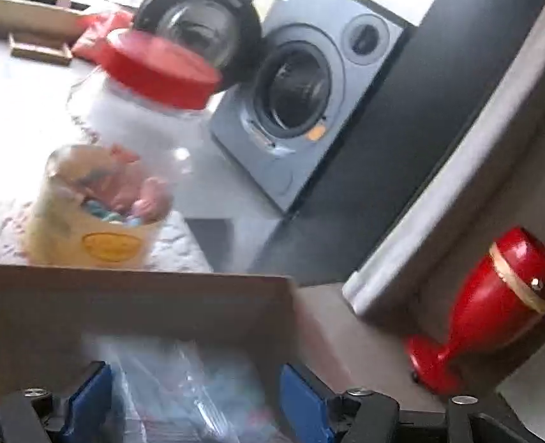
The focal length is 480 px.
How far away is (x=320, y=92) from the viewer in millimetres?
1669

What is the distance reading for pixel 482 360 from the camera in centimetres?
164.9

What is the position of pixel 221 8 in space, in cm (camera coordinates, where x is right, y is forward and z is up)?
(-17.1, 169.9, 81.7)

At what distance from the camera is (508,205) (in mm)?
1454

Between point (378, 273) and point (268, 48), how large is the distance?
972 millimetres

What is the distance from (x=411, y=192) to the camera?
1.427 metres

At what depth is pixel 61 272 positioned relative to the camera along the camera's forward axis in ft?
0.618

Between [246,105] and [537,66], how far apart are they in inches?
45.13

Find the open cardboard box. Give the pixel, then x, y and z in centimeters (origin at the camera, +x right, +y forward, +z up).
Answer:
[92,300], at (-8.1, 20.4, -3.6)

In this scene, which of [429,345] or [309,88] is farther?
[309,88]

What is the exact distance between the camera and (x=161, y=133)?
23.5 cm

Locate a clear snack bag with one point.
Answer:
(187, 408)

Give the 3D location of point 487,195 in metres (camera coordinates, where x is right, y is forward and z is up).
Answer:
(0.696, 1.428, 0.093)

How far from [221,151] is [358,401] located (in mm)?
1898

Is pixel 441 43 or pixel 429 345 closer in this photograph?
pixel 441 43

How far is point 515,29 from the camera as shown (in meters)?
1.182

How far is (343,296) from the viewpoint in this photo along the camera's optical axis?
151.9cm

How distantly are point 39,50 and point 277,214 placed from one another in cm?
127.9

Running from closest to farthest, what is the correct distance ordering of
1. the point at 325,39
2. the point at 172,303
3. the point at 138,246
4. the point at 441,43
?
the point at 172,303
the point at 138,246
the point at 441,43
the point at 325,39
